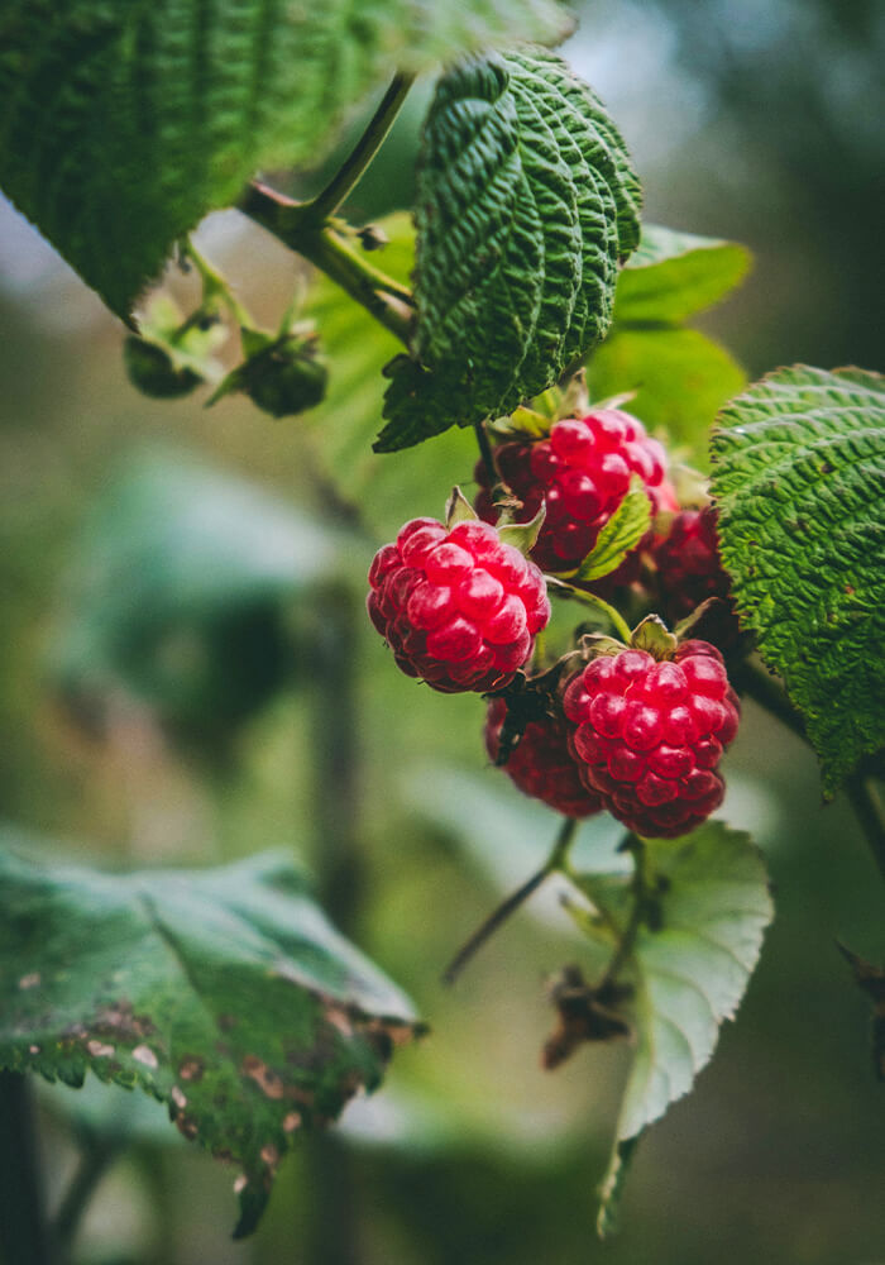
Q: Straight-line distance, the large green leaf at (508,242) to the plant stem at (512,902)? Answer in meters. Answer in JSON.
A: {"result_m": 0.071}
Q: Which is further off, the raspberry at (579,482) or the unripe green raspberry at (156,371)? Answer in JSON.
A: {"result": "unripe green raspberry"}
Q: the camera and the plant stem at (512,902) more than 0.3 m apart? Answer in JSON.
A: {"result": false}
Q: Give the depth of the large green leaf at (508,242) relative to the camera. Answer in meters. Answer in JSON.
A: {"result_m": 0.105}
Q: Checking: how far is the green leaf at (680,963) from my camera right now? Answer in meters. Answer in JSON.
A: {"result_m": 0.132}
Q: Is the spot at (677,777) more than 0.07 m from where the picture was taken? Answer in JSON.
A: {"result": true}
